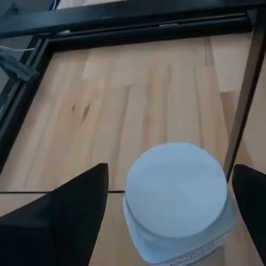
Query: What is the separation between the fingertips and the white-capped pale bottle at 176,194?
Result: Something like 2.9 cm.
